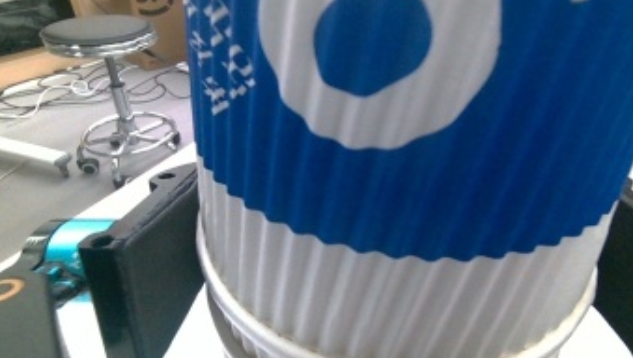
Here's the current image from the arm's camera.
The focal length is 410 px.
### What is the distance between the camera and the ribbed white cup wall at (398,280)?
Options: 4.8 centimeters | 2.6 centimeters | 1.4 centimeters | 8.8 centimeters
4.8 centimeters

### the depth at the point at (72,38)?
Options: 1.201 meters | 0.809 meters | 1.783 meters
1.201 meters

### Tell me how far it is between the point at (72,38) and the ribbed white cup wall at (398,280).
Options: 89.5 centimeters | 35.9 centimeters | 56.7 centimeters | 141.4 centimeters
141.4 centimeters

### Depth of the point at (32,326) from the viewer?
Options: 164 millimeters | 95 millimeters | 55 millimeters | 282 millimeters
55 millimeters

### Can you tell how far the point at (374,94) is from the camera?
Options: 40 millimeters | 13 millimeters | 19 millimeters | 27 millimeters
40 millimeters

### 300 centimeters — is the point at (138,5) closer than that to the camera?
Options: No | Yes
Yes

